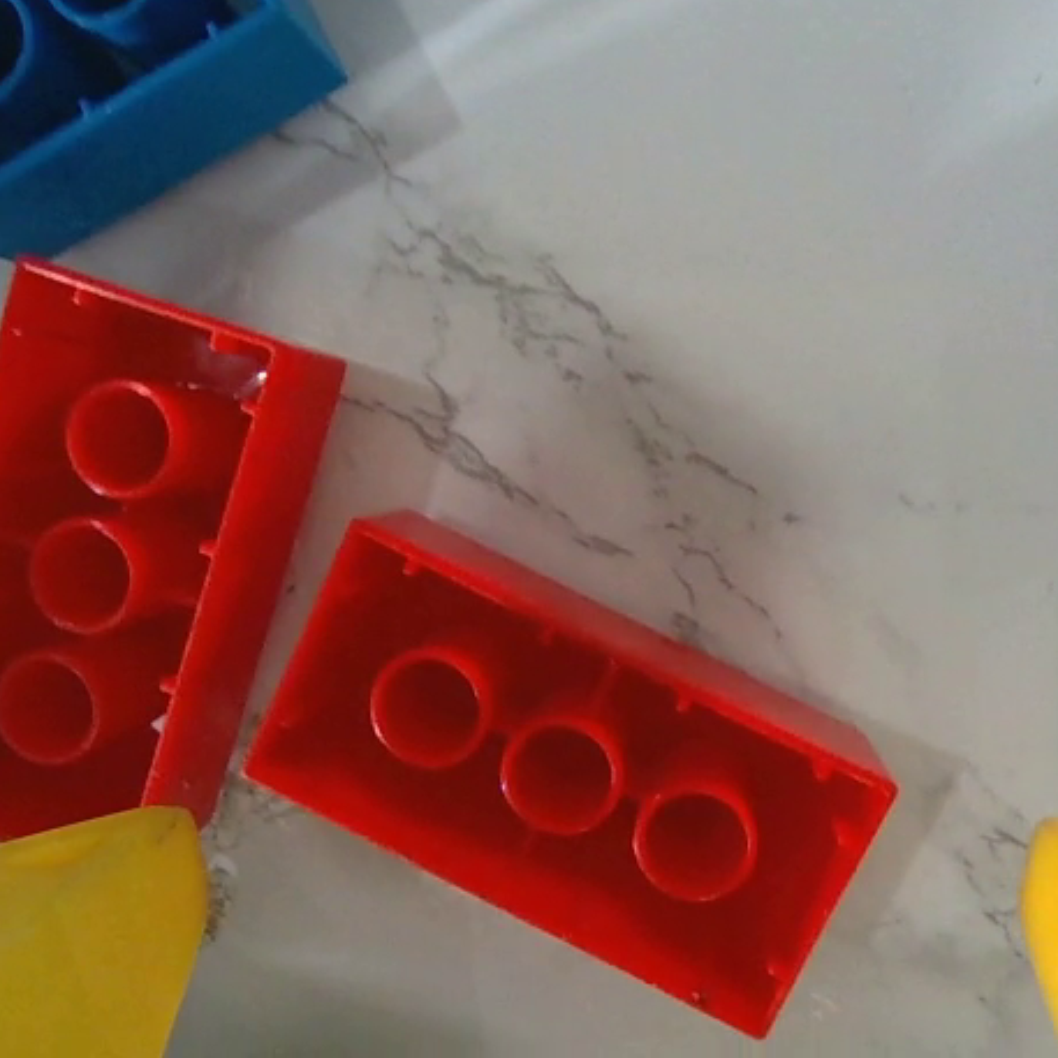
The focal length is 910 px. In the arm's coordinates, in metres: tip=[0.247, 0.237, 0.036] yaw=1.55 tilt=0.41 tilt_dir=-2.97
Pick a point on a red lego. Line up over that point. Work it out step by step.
Red lego: pixel (559, 758)
Going straight down, the gripper lands at: (617, 846)
Error right in the picture ≈ -0.007 m
Error up in the picture ≈ 0.008 m
Picture right, in the arm's axes = (cos(yaw), sin(yaw)) = (cos(1.55), sin(1.55)) = (0.021, 1.000)
Picture up, in the arm's axes = (-sin(yaw), cos(yaw)) = (-1.000, 0.021)
Move = error right × picture right + error up × picture up = -0.007 × (0.021, 1.000) + 0.008 × (-1.000, 0.021) = (-0.008, -0.007) m
Goal = tip + move = (0.247, 0.237) + (-0.008, -0.007) = (0.239, 0.230) m
Distance to move = √((-0.008)² + (-0.007)²) = 0.011 m
Lined up already (within 0.02 m)? 0.011 < 0.02, so yes
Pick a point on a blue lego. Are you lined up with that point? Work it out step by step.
Blue lego: pixel (56, 84)
Going straight down, the gripper lands at: (617, 846)
Error right in the picture ≈ -0.061 m
Error up in the picture ≈ 0.083 m
Picture right, in the arm's axes = (cos(yaw), sin(yaw)) = (cos(1.55), sin(1.55)) = (0.021, 1.000)
Picture up, in the arm's axes = (-sin(yaw), cos(yaw)) = (-1.000, 0.021)
Move = error right × picture right + error up × picture up = -0.061 × (0.021, 1.000) + 0.083 × (-1.000, 0.021) = (-0.084, -0.059) m
Goal = tip + move = (0.247, 0.237) + (-0.084, -0.059) = (0.163, 0.178) m
Distance to move = √((-0.084)² + (-0.059)²) = 0.103 m
Lined up (within 0.02 m)? 0.103 ≥ 0.02, so no
